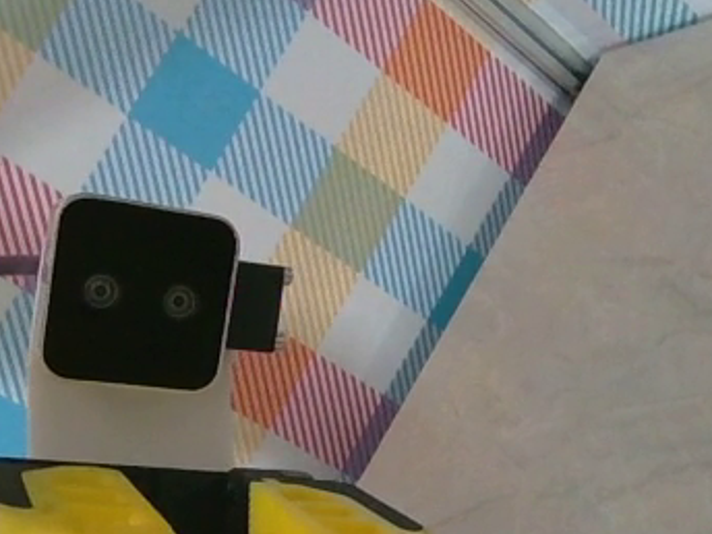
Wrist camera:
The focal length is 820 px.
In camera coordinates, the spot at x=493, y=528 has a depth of 55 cm.
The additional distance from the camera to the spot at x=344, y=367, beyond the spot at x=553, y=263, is 12 cm.
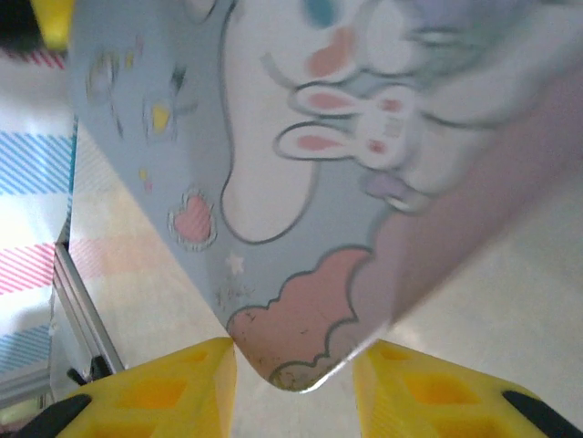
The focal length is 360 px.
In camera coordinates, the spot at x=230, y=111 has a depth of 8 cm.
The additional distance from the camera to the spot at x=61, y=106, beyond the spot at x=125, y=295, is 11 cm.
